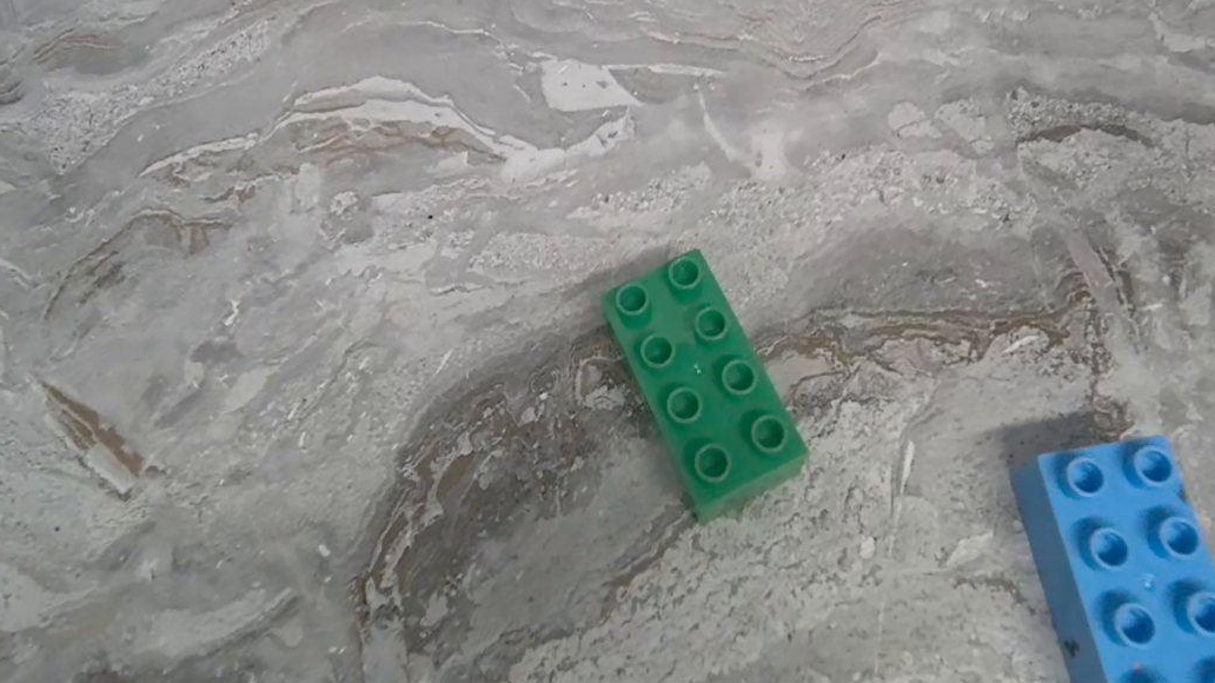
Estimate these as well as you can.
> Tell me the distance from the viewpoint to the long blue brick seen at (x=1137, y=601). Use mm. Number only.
180
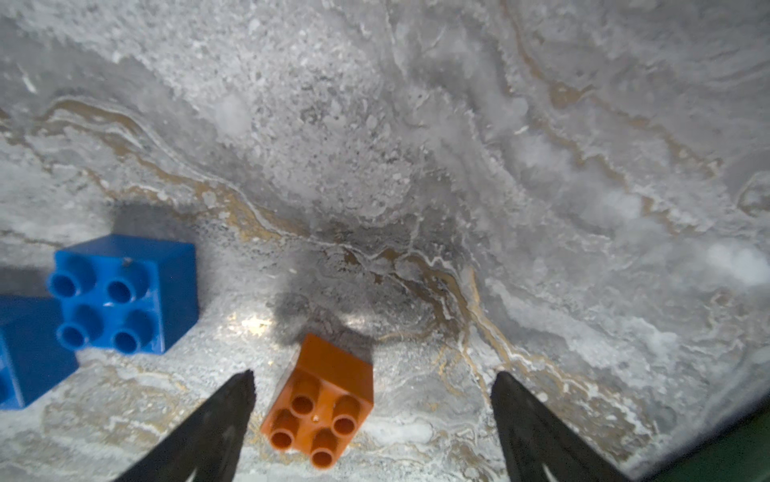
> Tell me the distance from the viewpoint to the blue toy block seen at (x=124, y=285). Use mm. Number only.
86
